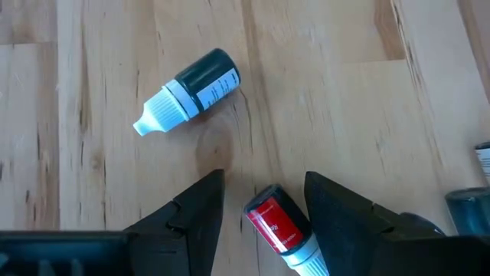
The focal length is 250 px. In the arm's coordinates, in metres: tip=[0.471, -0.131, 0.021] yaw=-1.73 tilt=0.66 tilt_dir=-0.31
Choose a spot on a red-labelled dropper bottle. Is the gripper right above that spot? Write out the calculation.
Red-labelled dropper bottle: at (277, 225)
Going straight down, the gripper lands at: (269, 183)
Offset right in the picture ≈ 0.001 m
Offset up in the picture ≈ -0.017 m
Picture right, in the arm's axes = (cos(yaw), sin(yaw)) = (cos(-1.73), sin(-1.73)) = (-0.159, -0.987)
Picture up, in the arm's axes = (-sin(yaw), cos(yaw)) = (0.987, -0.159)
Move = offset right · picture right + offset up · picture up = 0.001 · (-0.159, -0.987) + (-0.017) · (0.987, -0.159) = (-0.017, 0.002) m
Goal = tip + move = (0.471, -0.131) + (-0.017, 0.002) = (0.454, -0.129) m
Distance to move = √((-0.017)² + 0.002²) = 0.017 m
Lined up (within 0.02 m)? 0.017 < 0.02, so yes
